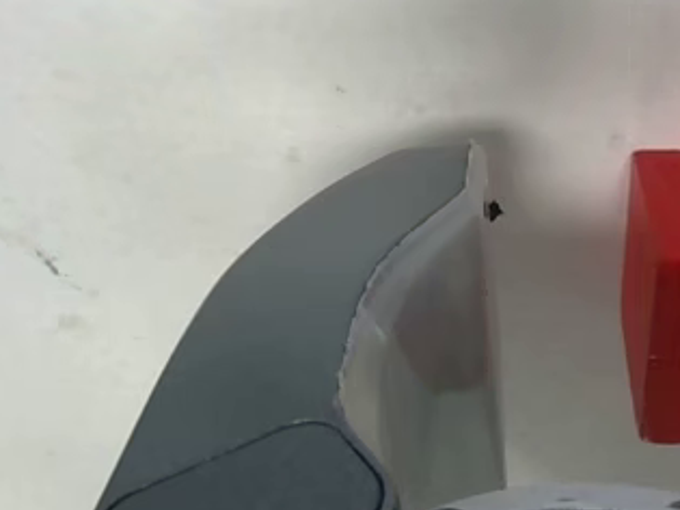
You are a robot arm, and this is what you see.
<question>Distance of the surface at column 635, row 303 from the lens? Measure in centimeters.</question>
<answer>15.3 centimeters</answer>
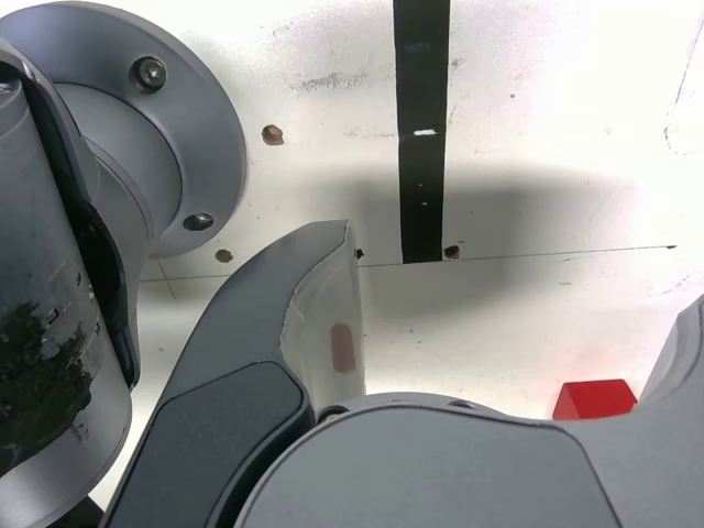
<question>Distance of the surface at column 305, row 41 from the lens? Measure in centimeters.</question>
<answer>15.7 centimeters</answer>
